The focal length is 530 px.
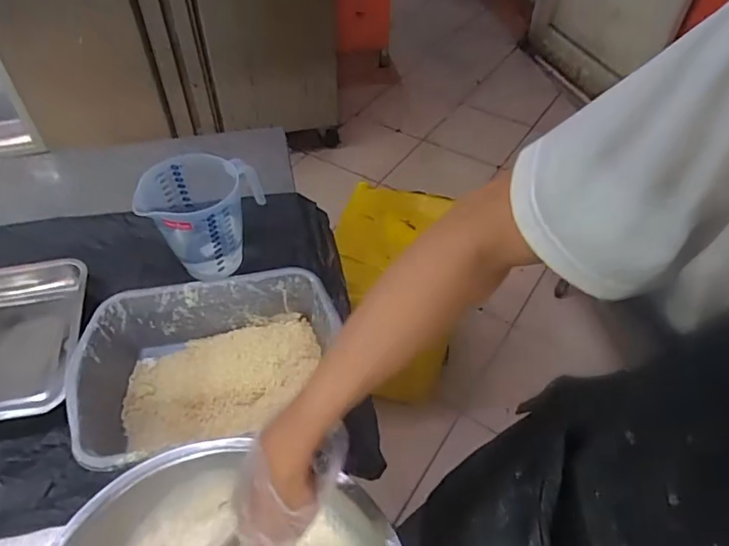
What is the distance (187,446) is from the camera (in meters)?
0.582

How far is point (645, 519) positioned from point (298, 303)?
58.2cm

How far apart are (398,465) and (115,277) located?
0.981 meters

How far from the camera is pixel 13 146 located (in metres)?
2.351

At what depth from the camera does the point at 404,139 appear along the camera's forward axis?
111.98 inches

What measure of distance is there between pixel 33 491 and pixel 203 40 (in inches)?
77.91

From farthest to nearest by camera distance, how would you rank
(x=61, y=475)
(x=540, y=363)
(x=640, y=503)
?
(x=540, y=363) → (x=61, y=475) → (x=640, y=503)

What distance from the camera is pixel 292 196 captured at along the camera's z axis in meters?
1.051

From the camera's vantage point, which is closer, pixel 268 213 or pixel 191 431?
pixel 191 431

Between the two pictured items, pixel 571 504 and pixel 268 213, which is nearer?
pixel 571 504

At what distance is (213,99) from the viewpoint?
242.7 cm

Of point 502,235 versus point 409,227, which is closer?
point 502,235

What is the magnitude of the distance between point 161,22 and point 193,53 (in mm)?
166

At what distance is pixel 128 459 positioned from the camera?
1.925ft

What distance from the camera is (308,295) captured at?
80.3 cm

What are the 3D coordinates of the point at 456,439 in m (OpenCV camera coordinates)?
(0.279, 0.511, 1.616)

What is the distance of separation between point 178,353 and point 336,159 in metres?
1.987

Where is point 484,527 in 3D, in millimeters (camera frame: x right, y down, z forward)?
(104, 222, 459)

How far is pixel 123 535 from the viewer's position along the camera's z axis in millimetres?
595

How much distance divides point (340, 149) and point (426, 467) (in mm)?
1691

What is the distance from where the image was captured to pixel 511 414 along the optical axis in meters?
1.660

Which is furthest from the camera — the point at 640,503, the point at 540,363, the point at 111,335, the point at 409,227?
the point at 540,363

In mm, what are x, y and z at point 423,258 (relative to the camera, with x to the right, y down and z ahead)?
(44, -11, 396)
